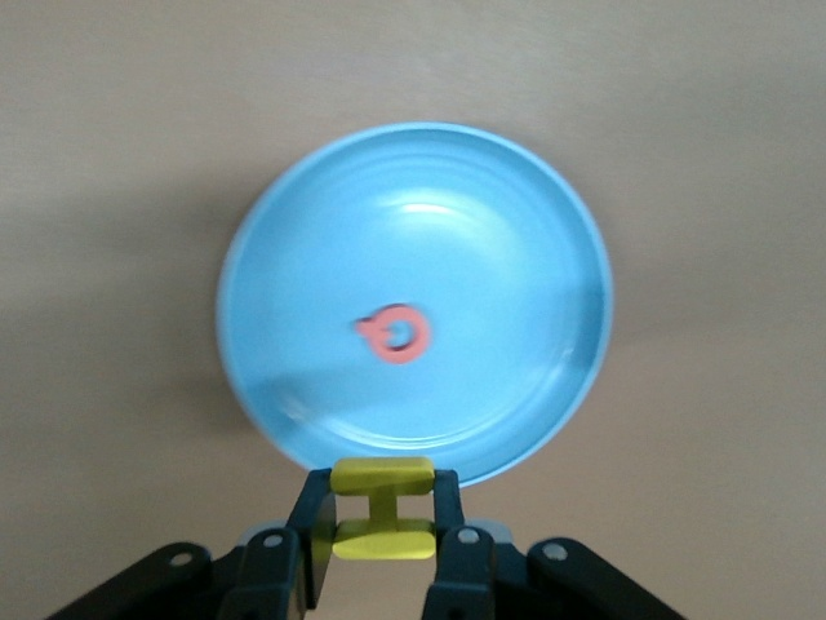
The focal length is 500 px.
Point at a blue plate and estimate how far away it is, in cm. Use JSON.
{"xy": [414, 291], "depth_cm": 26.6}
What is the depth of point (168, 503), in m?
0.29
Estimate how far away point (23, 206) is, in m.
0.24
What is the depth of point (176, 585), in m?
0.10
